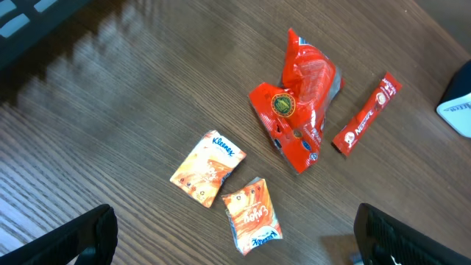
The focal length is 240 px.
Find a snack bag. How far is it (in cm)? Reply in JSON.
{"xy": [215, 157], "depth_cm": 25.7}
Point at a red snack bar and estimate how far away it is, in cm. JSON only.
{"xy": [347, 138], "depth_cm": 32.5}
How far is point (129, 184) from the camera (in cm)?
26.1
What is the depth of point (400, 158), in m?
0.36
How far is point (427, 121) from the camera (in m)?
0.38
